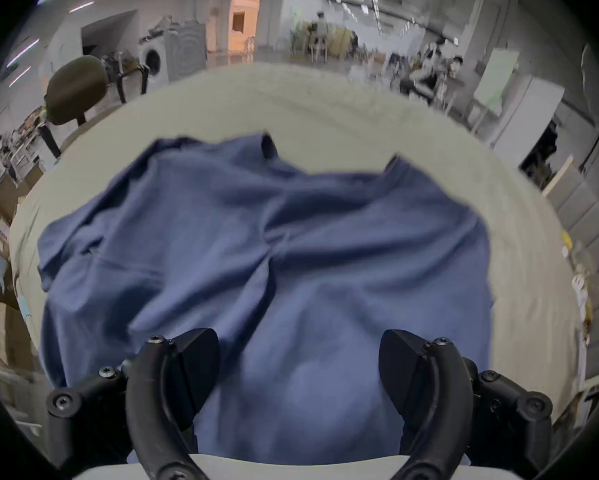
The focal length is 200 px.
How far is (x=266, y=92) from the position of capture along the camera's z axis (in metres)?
0.319

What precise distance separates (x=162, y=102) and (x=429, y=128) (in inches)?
23.91

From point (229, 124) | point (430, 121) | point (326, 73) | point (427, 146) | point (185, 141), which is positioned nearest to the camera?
point (185, 141)

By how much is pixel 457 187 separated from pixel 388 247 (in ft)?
0.672

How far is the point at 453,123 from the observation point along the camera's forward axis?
0.516 m

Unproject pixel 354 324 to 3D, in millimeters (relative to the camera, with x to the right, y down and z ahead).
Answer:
(41, 63, 136)

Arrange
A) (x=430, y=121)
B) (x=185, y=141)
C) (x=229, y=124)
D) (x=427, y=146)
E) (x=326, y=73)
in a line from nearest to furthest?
(x=185, y=141)
(x=229, y=124)
(x=427, y=146)
(x=430, y=121)
(x=326, y=73)

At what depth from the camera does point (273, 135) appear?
22.7 centimetres

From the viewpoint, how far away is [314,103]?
309 mm

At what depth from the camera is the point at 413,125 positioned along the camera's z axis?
353mm

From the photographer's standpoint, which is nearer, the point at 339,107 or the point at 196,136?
the point at 196,136

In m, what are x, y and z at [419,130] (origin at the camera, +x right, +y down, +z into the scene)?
(0.263, -0.240, 0.342)

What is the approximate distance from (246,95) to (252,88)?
0.186ft

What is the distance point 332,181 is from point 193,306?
170 millimetres

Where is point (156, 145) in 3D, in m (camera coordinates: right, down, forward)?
(-0.188, -0.124, 0.198)

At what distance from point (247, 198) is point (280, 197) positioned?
3.1 cm

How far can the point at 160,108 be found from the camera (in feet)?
0.843

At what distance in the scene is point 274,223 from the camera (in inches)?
6.86

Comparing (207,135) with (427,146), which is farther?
(427,146)

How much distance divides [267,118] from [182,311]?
26.5 centimetres

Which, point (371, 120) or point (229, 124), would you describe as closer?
point (229, 124)

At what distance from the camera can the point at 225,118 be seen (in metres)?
0.241

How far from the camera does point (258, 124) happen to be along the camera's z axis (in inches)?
9.39
